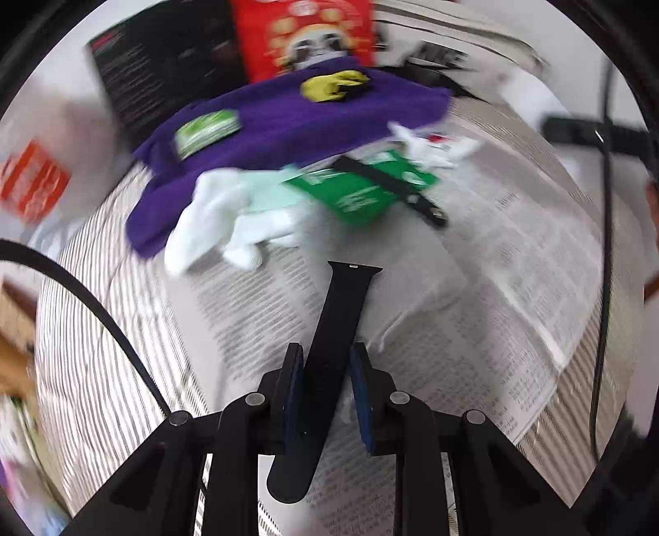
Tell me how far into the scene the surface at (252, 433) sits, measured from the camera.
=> 6.4 cm
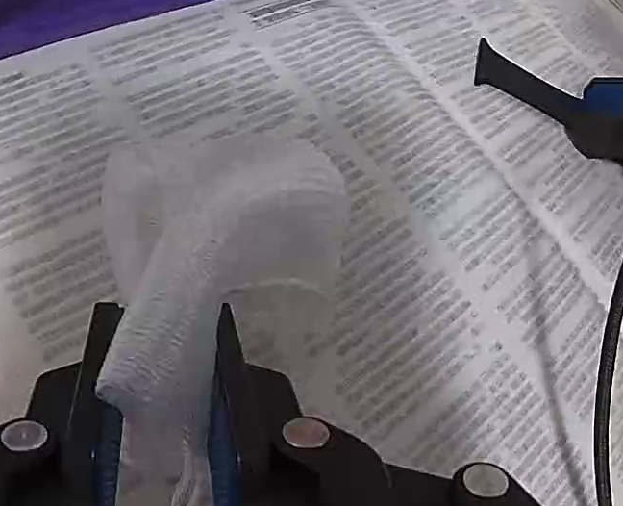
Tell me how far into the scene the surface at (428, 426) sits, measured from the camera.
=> 15.2 cm
